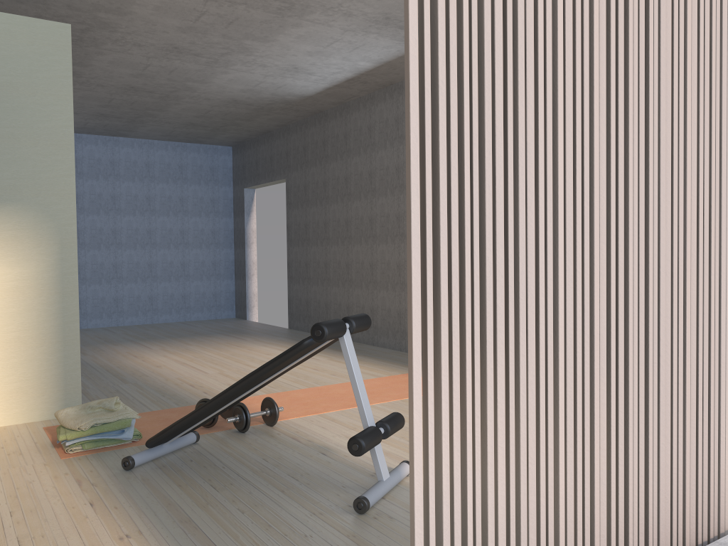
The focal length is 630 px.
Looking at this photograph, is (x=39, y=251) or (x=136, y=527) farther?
(x=39, y=251)

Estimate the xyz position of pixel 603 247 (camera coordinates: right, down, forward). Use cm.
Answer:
(54, -6, 141)

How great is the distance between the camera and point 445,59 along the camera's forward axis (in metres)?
1.14

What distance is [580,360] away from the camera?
4.50ft

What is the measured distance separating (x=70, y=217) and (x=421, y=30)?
352 centimetres

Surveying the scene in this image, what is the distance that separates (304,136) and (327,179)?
83 cm

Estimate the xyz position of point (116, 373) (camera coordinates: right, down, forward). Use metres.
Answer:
(-2.18, 0.88, 5.53)

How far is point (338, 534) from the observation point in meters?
2.32

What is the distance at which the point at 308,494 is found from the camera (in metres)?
2.70

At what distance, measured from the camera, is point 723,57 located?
168 cm

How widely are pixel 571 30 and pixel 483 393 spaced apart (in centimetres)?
78

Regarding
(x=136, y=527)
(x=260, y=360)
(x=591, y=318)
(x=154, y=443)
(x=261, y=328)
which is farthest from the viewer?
(x=261, y=328)

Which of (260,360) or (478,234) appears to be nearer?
(478,234)

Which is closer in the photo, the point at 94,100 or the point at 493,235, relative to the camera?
the point at 493,235

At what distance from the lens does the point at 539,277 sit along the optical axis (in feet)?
4.26

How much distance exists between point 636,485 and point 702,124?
36.4 inches

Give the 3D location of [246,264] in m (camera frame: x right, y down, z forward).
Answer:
(-1.84, -0.13, 9.85)

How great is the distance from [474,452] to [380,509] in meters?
1.46

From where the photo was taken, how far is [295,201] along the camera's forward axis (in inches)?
331

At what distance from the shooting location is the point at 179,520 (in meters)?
2.46

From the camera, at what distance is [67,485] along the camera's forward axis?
285cm

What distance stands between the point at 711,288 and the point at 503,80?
2.86 ft

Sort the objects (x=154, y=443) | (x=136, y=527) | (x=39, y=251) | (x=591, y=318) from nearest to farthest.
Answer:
1. (x=591, y=318)
2. (x=136, y=527)
3. (x=154, y=443)
4. (x=39, y=251)
